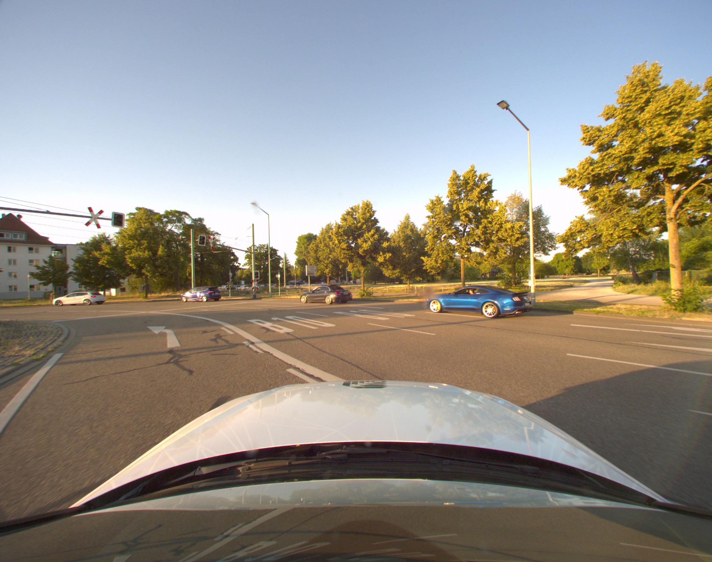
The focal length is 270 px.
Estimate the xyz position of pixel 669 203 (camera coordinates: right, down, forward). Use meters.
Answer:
(12.89, -3.13, 11.12)

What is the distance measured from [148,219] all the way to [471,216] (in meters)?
38.3

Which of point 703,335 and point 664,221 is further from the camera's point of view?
point 664,221

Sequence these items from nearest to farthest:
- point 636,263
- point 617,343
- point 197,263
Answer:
1. point 617,343
2. point 636,263
3. point 197,263

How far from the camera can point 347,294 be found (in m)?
19.3

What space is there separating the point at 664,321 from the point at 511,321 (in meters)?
5.31

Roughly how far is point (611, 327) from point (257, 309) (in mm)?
15789

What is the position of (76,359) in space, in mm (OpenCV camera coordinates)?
(-5840, 1622, 5466)

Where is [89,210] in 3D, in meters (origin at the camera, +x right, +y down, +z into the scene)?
(-16.98, -4.24, 16.65)

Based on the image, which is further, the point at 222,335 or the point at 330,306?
the point at 330,306

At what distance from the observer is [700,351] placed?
5.48 m

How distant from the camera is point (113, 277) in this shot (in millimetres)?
41669

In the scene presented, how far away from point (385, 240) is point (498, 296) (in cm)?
1654

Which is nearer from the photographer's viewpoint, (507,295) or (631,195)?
(507,295)

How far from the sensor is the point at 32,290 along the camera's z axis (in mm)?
57710

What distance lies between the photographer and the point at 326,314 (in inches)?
495

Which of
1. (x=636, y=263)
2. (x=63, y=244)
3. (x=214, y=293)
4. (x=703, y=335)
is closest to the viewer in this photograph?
(x=703, y=335)

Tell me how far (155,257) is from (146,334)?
30797 millimetres

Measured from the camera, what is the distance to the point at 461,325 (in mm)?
8972

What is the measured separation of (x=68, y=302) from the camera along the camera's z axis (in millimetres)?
27940

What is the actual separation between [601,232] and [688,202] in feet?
8.93

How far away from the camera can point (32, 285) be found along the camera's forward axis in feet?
190

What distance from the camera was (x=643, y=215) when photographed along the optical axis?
1194 cm
